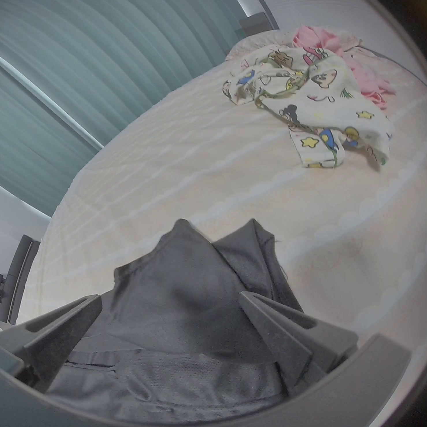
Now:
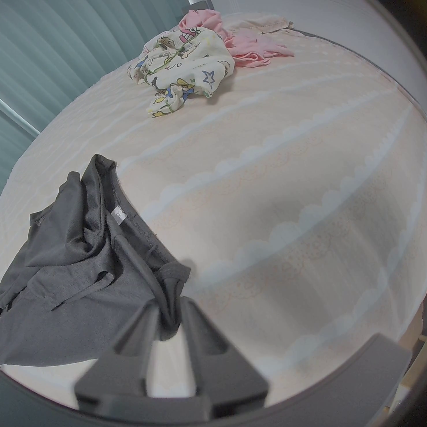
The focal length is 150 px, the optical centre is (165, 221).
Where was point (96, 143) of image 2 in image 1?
[214, 186]
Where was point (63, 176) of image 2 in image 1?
[159, 219]
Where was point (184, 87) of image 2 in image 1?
[348, 137]
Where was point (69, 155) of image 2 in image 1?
[160, 189]
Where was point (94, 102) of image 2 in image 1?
[176, 120]
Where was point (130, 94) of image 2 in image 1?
[235, 117]
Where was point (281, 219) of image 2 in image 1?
out of view
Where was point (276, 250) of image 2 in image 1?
out of view
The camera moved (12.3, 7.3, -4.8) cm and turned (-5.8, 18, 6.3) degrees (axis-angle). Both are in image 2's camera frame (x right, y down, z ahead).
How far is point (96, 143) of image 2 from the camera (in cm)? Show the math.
Match in image 1: (214, 186)
Lens distortion: too large to triangulate
Depth ≈ 24.5 cm
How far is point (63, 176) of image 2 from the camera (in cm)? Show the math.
Match in image 1: (159, 219)
Lens distortion: too large to triangulate
Depth ≈ 25.6 cm
